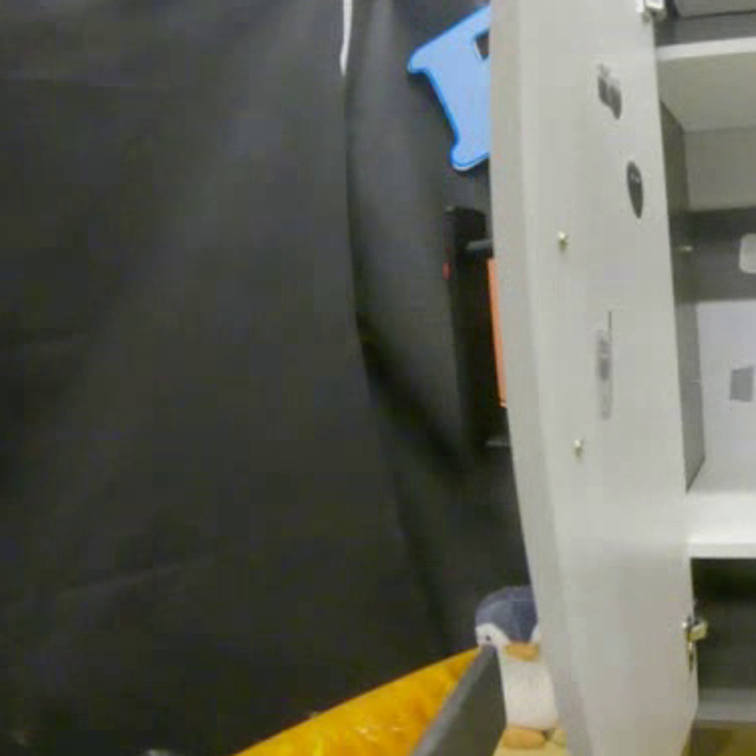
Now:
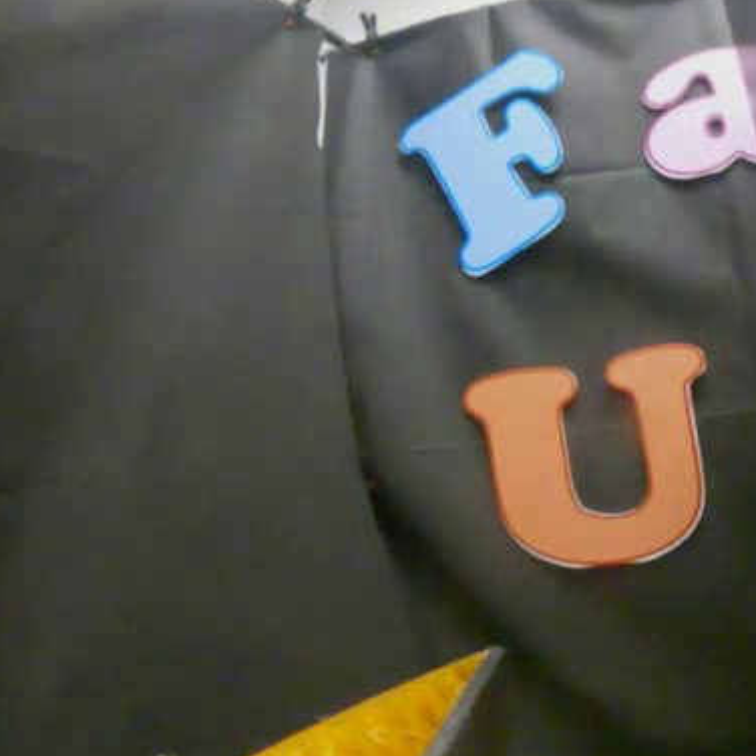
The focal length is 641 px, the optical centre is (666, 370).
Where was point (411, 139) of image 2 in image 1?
[417, 61]
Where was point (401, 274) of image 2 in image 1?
[402, 166]
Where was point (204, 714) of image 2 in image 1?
[212, 517]
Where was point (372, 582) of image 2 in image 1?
[358, 416]
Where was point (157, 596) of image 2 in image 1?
[185, 414]
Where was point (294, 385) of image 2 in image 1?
[308, 257]
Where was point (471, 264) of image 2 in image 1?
[458, 161]
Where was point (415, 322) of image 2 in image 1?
[410, 203]
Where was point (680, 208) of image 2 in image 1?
hidden
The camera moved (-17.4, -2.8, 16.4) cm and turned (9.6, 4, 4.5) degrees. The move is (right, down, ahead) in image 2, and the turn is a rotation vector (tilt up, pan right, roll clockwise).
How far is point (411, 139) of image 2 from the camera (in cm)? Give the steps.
Match in image 1: (417, 61)
Lens distortion: too large to triangulate
Depth ≈ 82.9 cm
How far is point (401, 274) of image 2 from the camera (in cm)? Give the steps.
Match in image 1: (402, 166)
Lens distortion: too large to triangulate
Depth ≈ 82.6 cm
